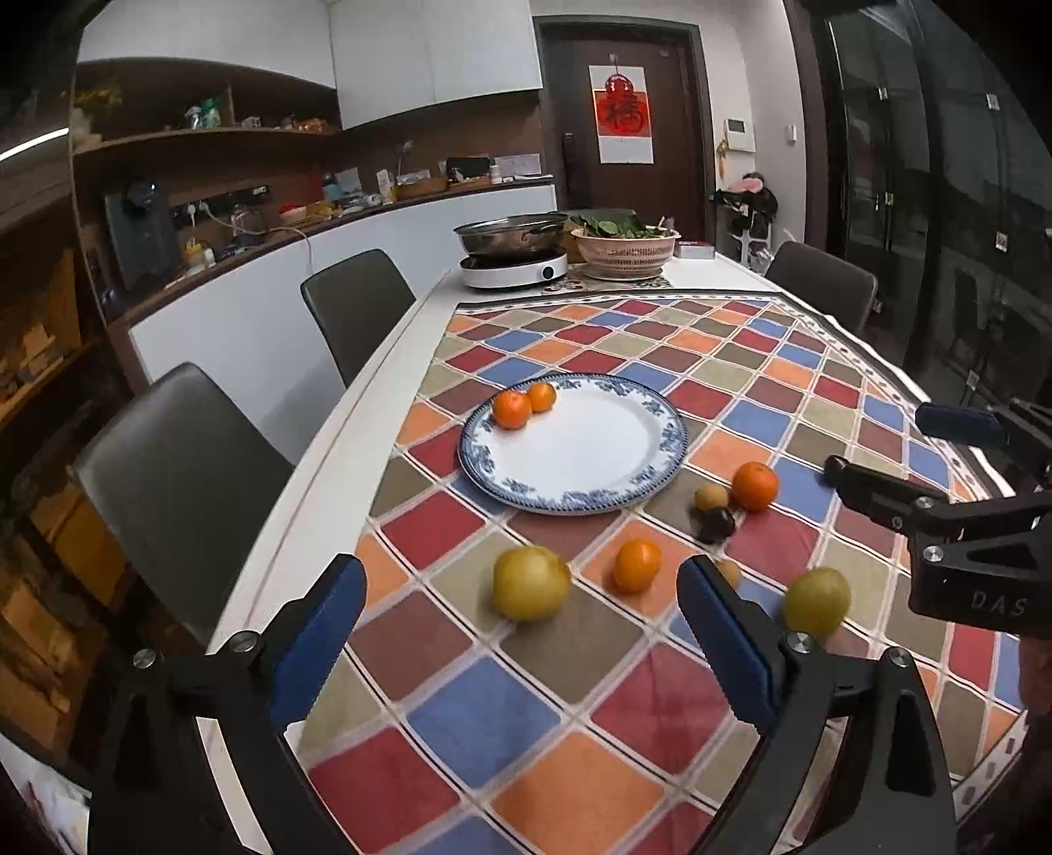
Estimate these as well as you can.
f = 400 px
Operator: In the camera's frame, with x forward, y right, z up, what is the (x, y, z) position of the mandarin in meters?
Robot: 0.242, 0.073, -0.075
